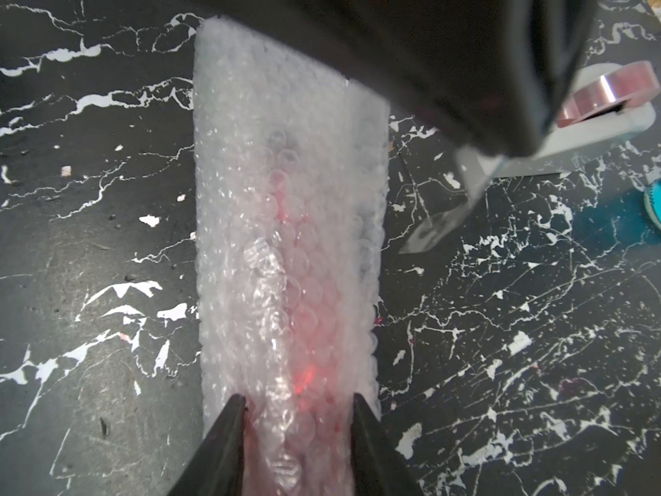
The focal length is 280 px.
Tell me the depth offset from point (70, 361) to point (428, 372). [centimeters] No need to be exact.
6 centimetres
Tell me how far into the scene point (467, 195) sits, measured from the camera. [centimeters] No need to be exact.
22 centimetres
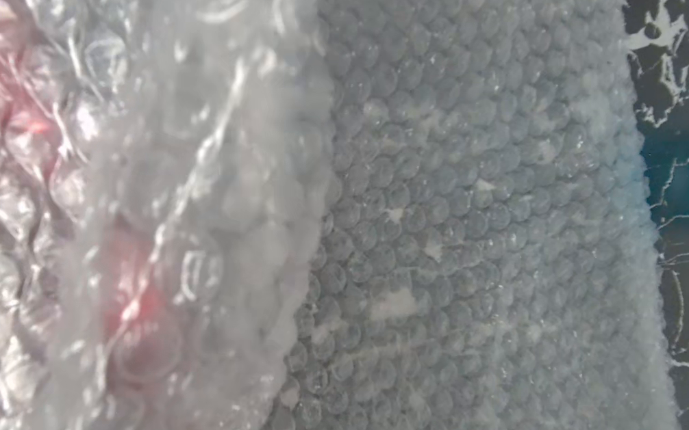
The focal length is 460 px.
Tell me the depth offset from point (398, 262) to point (572, 10). [centimeters] No need to be exact.
3 centimetres
Tell me how far into the scene the bubble wrap sheet seen at (459, 158) sits, measured from the camera. [centimeters] No need to be exact.
19 centimetres
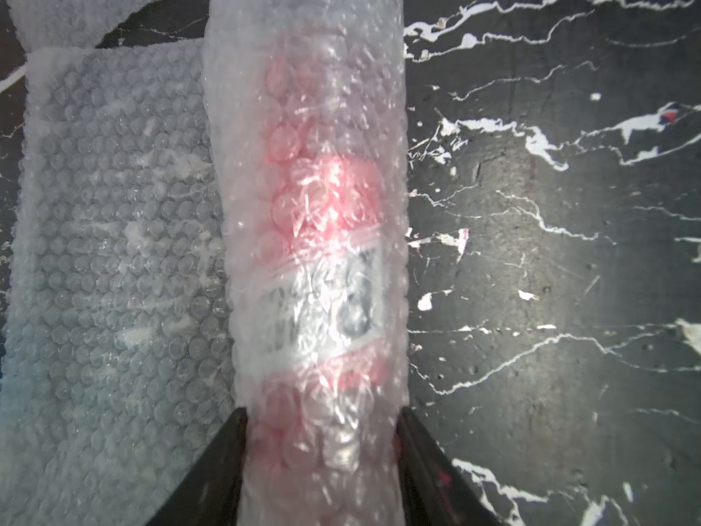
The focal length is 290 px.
Tell me the depth offset from the red bottle seen at (324, 227) to the bubble wrap seen at (109, 250). [centimeters] No need to be exact.
7 centimetres
Tell me how far into the scene point (170, 209) sits, measured from the camera. [centimeters] No need to be exact.
16 centimetres
